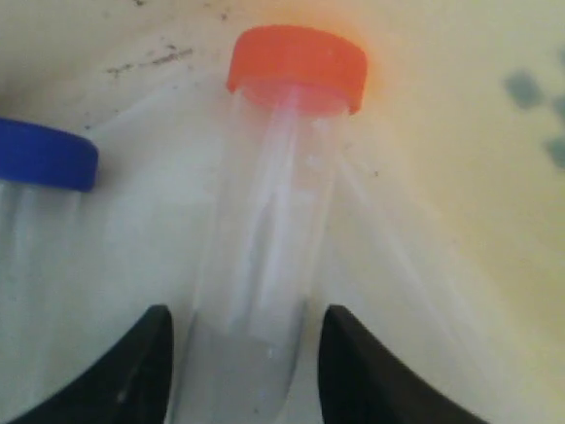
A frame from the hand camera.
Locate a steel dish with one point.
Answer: I don't see any steel dish in this image.
